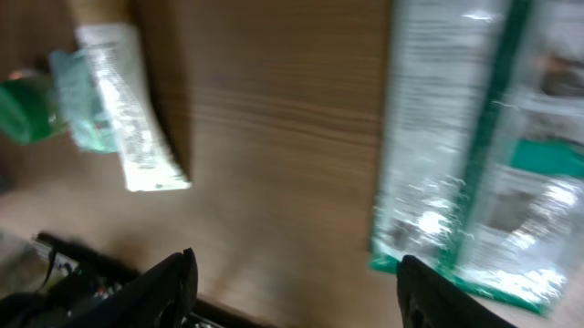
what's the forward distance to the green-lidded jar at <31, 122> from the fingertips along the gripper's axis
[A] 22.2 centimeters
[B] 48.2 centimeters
A

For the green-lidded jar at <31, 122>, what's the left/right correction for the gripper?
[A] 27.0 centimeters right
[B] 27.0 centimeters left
B

